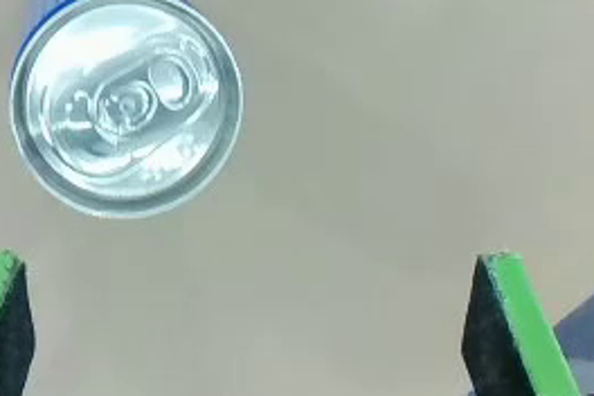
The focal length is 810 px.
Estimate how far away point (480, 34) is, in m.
0.343
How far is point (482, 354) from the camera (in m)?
0.124
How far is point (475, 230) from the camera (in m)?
0.367
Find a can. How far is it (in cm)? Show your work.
Pixel: (127, 91)
Edges: (15, 57), (238, 120)
Size in pixels = √((238 − 15)² + (120 − 57)²) = 232 px
Physical size ≈ 5.2 cm
Distance = focal length × physical size ÷ size in pixels = 810 × 5.2 ÷ 232 = 18.2 cm
